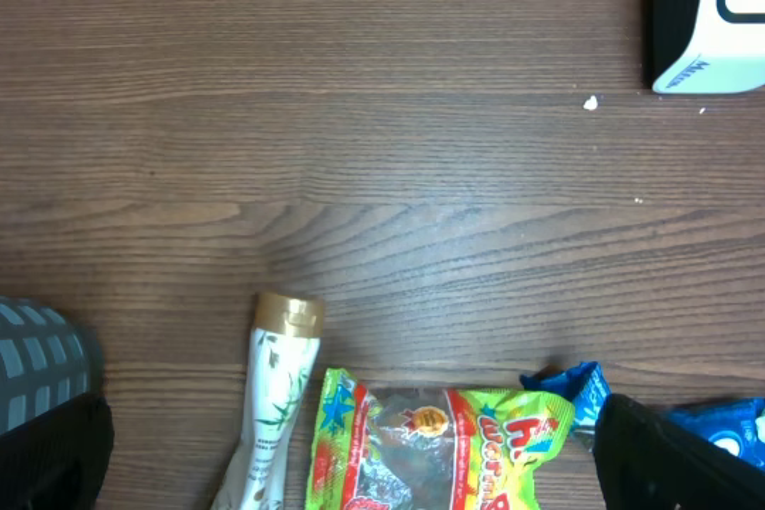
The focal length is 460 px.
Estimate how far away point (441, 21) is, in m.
0.367
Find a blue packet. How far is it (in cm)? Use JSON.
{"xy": [721, 424], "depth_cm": 31.9}
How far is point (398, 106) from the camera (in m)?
0.363
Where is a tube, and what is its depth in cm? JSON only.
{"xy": [286, 316], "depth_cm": 30.4}
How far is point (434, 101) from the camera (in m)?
0.363
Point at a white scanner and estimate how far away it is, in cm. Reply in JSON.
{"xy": [724, 41], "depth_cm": 30.8}
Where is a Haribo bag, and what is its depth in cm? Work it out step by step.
Pixel: (420, 448)
Endpoints: (314, 438), (539, 463)
Span in pixels = √((539 - 314)² + (463 - 438)²) = 226 px
True span ≈ 15.6 cm
Distance from the camera = focal length · true span / span in pixels = 460 · 15.6 / 226 = 31.8 cm
